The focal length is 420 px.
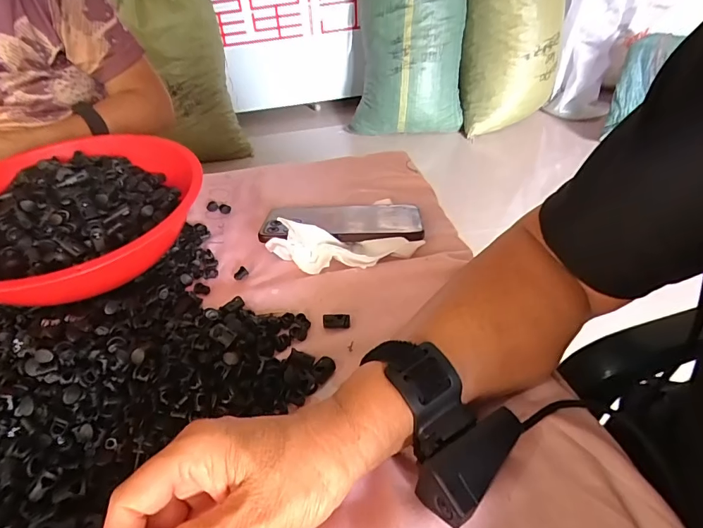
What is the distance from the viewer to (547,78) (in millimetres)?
1613

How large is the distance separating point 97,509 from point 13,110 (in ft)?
1.95

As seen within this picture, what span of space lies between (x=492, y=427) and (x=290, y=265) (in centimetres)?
22.9

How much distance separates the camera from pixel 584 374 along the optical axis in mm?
354

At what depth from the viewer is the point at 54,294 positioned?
0.32 m

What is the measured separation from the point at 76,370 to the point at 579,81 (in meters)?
1.91

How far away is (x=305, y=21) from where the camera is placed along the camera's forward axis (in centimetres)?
167.1

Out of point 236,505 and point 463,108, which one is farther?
point 463,108

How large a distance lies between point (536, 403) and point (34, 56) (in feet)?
2.41

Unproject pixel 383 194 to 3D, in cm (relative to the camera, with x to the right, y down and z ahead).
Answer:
(3.6, -8.1, 49.7)

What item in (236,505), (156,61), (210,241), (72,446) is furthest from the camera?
(156,61)

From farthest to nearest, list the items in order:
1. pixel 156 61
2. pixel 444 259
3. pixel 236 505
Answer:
pixel 156 61
pixel 444 259
pixel 236 505

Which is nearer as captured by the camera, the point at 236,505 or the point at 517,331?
the point at 236,505

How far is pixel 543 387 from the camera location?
0.31 m

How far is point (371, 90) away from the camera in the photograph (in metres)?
1.60

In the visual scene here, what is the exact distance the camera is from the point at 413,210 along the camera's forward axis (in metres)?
0.46

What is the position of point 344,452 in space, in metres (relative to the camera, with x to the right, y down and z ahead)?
(-0.004, 0.094, 0.209)

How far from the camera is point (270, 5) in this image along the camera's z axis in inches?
63.25

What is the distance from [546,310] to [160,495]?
10.08 inches

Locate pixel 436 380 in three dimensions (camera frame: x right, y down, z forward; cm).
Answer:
(4.7, 6.6, 24.3)

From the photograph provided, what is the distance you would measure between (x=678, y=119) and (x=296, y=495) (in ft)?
0.94

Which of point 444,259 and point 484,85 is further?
point 484,85

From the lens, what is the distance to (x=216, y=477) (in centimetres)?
19.5
